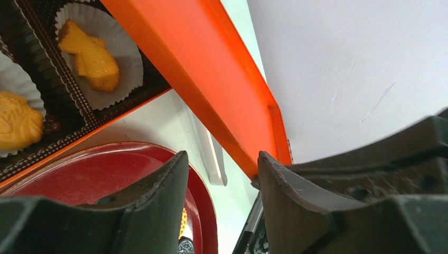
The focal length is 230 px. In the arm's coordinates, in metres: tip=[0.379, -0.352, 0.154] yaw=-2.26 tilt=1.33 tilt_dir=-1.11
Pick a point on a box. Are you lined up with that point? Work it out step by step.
Box: at (78, 135)
Spot straight below the gripper: (104, 161)
Offset right in the picture ≈ -0.047 m
Offset up in the picture ≈ 0.014 m
Picture right, in the arm's axes = (cos(yaw), sin(yaw)) = (cos(-2.26), sin(-2.26)) = (-0.636, -0.772)
Picture up, in the arm's axes = (-sin(yaw), cos(yaw)) = (0.772, -0.636)
Move = offset right * picture right + offset up * picture up = -0.047 * (-0.636, -0.772) + 0.014 * (0.772, -0.636) = (0.041, 0.027) m
Goal = tip + move = (0.379, -0.352) + (0.041, 0.027) = (0.420, -0.325) m
Distance to move = sqrt(0.041^2 + 0.027^2) = 0.049 m
Lined up (within 0.02 m)? 0.049 >= 0.02, so no
